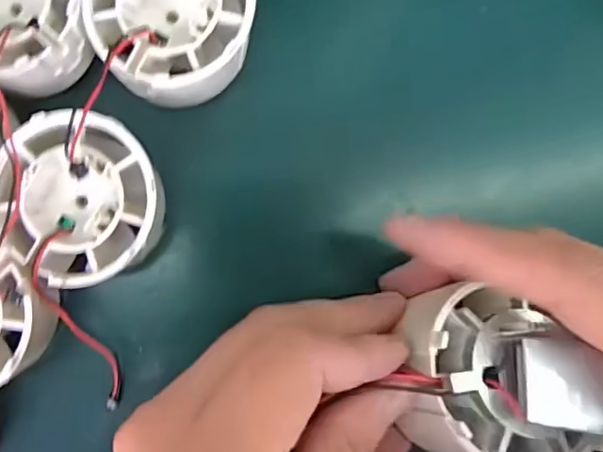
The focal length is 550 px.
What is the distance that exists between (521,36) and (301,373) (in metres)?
0.218

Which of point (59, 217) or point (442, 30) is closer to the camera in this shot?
point (59, 217)

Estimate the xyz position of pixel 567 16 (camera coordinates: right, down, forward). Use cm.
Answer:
(11.0, -9.1, 27.2)

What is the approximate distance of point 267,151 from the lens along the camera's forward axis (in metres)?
0.286

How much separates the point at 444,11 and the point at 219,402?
0.757 ft

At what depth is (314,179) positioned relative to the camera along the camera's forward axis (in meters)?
0.302

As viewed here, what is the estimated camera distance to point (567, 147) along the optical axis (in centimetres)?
28.2

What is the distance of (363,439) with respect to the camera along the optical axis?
14.7 centimetres

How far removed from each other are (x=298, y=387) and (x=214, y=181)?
6.08 inches

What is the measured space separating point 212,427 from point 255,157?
0.183 meters

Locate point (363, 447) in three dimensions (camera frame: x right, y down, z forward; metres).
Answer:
(0.014, 0.056, 0.146)

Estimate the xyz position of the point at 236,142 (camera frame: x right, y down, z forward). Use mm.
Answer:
(-34, -41, 273)

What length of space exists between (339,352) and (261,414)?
0.087 ft

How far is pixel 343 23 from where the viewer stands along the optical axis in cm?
28.6

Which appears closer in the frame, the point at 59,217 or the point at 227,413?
the point at 227,413

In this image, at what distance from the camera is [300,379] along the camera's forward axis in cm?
12.8

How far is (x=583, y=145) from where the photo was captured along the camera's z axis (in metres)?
0.279

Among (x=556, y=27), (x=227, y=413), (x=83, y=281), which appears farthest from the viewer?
(x=556, y=27)

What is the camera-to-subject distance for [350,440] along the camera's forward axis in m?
0.146

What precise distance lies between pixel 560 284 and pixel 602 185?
0.508 ft

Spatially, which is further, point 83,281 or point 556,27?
point 556,27

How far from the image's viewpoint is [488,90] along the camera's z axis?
29.3 centimetres

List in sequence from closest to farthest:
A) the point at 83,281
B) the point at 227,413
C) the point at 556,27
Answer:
the point at 227,413 < the point at 83,281 < the point at 556,27
